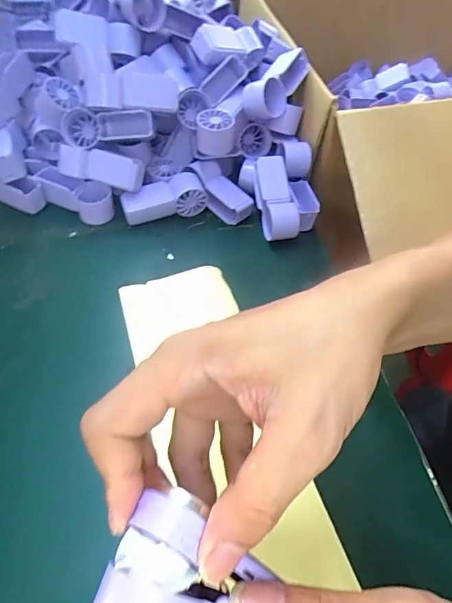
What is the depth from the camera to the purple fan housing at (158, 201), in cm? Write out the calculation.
Edges: (124, 215), (204, 189)
Real size across the view ≈ 9.5 cm
Size in the image = √((204 − 124)² + (215 − 189)²) = 84 px
Focal length ≈ 420 px
Depth = focal length × real size / size in the image = 420 × 9.5 / 84 = 47.5 cm
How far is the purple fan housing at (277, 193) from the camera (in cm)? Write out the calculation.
Edges: (266, 156), (285, 239)
Real size across the view ≈ 9.6 cm
Size in the image = √((285 − 266)² + (239 − 156)²) = 85 px
Depth = focal length × real size / size in the image = 420 × 9.6 / 85 = 47.4 cm
